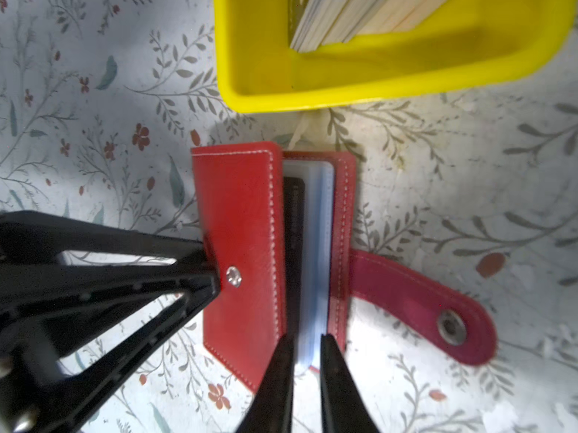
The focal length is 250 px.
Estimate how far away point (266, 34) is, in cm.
10.0
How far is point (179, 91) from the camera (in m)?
0.15
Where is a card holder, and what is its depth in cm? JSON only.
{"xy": [237, 170], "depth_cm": 9.5}
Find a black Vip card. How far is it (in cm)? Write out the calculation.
Pixel: (294, 186)
Edge pixels: (294, 177), (294, 337)
Apparent size = 337 - 177 = 160 px
Physical size ≈ 6.4 cm
Depth = focal length × physical size / apparent size = 250 × 6.4 / 160 = 10.0 cm
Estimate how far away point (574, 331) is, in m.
0.09
